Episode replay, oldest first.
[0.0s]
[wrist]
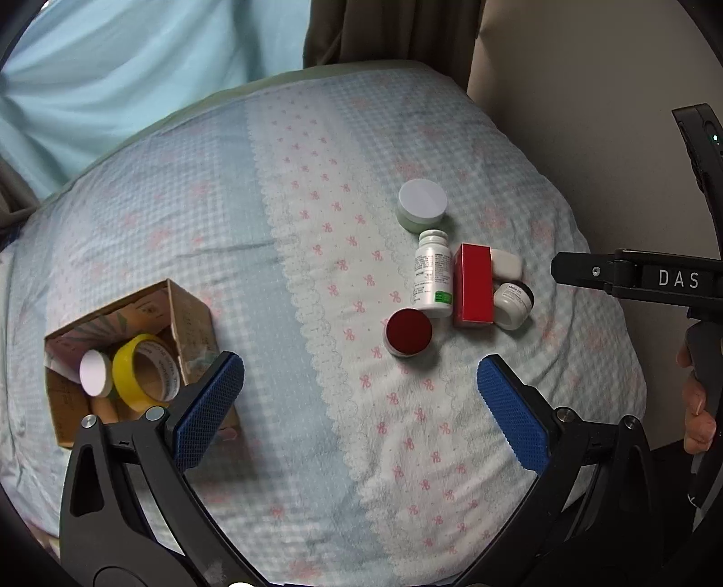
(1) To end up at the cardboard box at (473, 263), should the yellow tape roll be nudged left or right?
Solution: right
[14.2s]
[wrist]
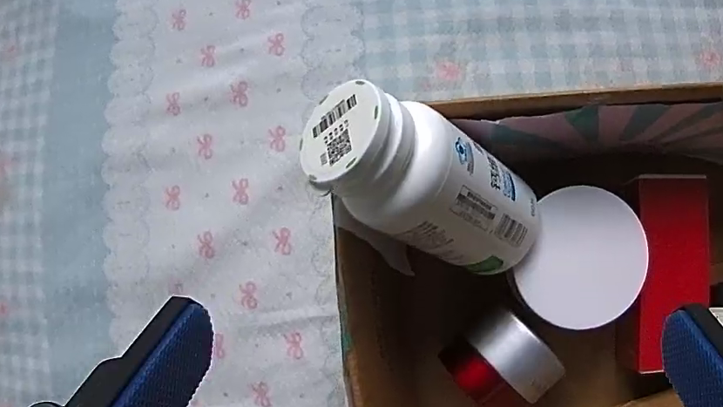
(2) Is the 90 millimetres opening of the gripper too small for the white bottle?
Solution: no
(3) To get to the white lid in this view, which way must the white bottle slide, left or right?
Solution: right
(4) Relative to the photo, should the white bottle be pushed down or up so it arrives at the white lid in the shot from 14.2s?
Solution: down
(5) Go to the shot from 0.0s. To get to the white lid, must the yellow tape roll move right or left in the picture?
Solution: right
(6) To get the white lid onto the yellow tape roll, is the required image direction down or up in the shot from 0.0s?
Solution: down
